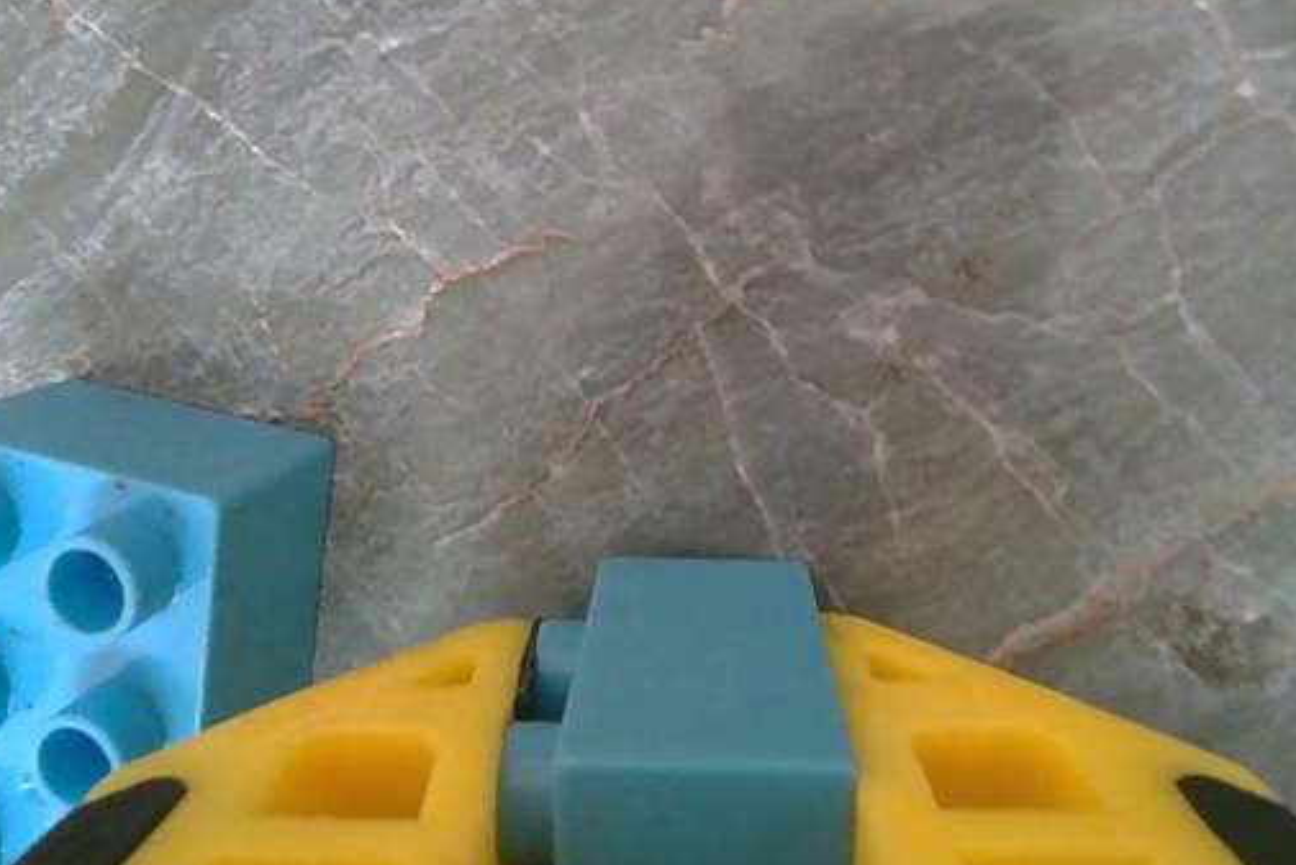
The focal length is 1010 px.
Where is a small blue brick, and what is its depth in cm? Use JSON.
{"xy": [691, 761], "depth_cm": 6.5}
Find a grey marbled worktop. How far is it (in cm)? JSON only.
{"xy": [922, 145], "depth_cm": 8.6}
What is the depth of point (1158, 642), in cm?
8.8
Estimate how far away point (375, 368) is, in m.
0.099
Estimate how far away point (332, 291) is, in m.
0.099
